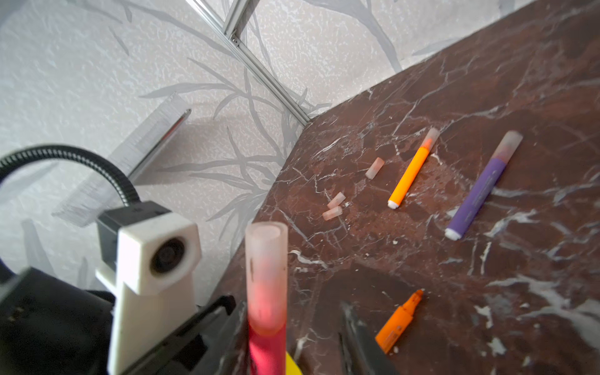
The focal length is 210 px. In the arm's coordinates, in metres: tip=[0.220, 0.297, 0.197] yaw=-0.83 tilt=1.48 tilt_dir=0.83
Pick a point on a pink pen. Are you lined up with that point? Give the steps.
Pink pen: pixel (272, 266)
Going straight down, the gripper lands: below the image
Gap right in the image ≈ 0.021 m
Gap up in the image ≈ -0.005 m (measured in the arm's xy plane; from this camera angle, the point appears above the landing spot)
Image right, in the arm's axes = (cos(yaw), sin(yaw)) = (cos(-0.83), sin(-0.83)) = (0.675, -0.738)
Image up, in the arm's axes = (-sin(yaw), cos(yaw)) = (0.738, 0.675)
Move = gap right × image right + gap up × image up = 0.021 × (0.675, -0.738) + (-0.005) × (0.738, 0.675) = (0.010, -0.019) m
New position = tip + move = (0.220, 0.297) + (0.010, -0.019) = (0.230, 0.278) m
Length of the move = √(0.010² + (-0.019)²) = 0.021 m
Lined up (within 0.02 m)? 0.021 ≥ 0.02, so no
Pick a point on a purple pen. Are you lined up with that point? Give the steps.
Purple pen: pixel (463, 217)
Going straight down, the gripper lands: below the image
Gap right in the image ≈ 0.089 m
Gap up in the image ≈ 0.120 m
Image right, in the arm's axes = (cos(yaw), sin(yaw)) = (cos(-0.83), sin(-0.83)) = (0.675, -0.738)
Image up, in the arm's axes = (-sin(yaw), cos(yaw)) = (0.738, 0.675)
Move = gap right × image right + gap up × image up = 0.089 × (0.675, -0.738) + 0.120 × (0.738, 0.675) = (0.149, 0.015) m
New position = tip + move = (0.220, 0.297) + (0.149, 0.015) = (0.369, 0.312) m
Length of the move = √(0.149² + 0.015²) = 0.150 m
Lined up (within 0.02 m)? 0.150 ≥ 0.02, so no
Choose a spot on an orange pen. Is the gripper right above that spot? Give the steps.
Orange pen: pixel (432, 136)
Going straight down, the gripper lands: below the image
Gap right in the image ≈ 0.135 m
Gap up in the image ≈ 0.256 m
Image right, in the arm's axes = (cos(yaw), sin(yaw)) = (cos(-0.83), sin(-0.83)) = (0.675, -0.738)
Image up, in the arm's axes = (-sin(yaw), cos(yaw)) = (0.738, 0.675)
Move = gap right × image right + gap up × image up = 0.135 × (0.675, -0.738) + 0.256 × (0.738, 0.675) = (0.280, 0.073) m
New position = tip + move = (0.220, 0.297) + (0.280, 0.073) = (0.500, 0.370) m
Length of the move = √(0.280² + 0.073²) = 0.289 m
Lined up (within 0.02 m)? 0.289 ≥ 0.02, so no
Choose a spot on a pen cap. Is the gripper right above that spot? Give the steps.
Pen cap: pixel (509, 143)
Going straight down, the gripper lands: below the image
Gap right in the image ≈ 0.173 m
Gap up in the image ≈ 0.168 m
Image right, in the arm's axes = (cos(yaw), sin(yaw)) = (cos(-0.83), sin(-0.83)) = (0.675, -0.738)
Image up, in the arm's axes = (-sin(yaw), cos(yaw)) = (0.738, 0.675)
Move = gap right × image right + gap up × image up = 0.173 × (0.675, -0.738) + 0.168 × (0.738, 0.675) = (0.241, -0.014) m
New position = tip + move = (0.220, 0.297) + (0.241, -0.014) = (0.461, 0.283) m
Length of the move = √(0.241² + (-0.014)²) = 0.241 m
Lined up (within 0.02 m)? 0.241 ≥ 0.02, so no
